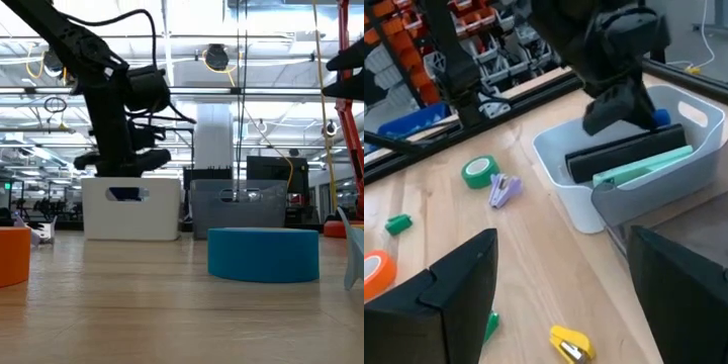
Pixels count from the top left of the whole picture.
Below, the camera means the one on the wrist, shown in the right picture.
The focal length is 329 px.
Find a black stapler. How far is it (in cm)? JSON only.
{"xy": [625, 153], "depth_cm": 40.3}
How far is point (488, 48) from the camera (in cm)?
224.0
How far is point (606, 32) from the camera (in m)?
0.33
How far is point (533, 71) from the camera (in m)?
2.29
